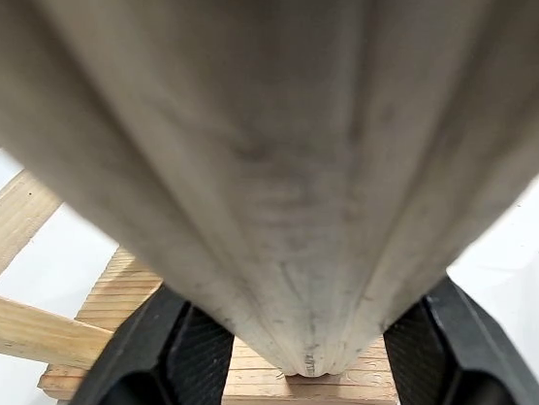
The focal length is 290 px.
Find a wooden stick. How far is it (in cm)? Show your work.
Location: (19, 330)
Opposite edges: (31, 359), (46, 311)
Span in pixels = √((46 − 31)² + (359 − 311)²) = 50 px
Real span ≈ 2.2 cm
Depth = focal length × real span / span in pixels = 290 × 2.2 / 50 = 12.8 cm
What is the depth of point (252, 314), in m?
0.066
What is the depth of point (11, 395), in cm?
20.1
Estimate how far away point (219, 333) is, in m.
0.073
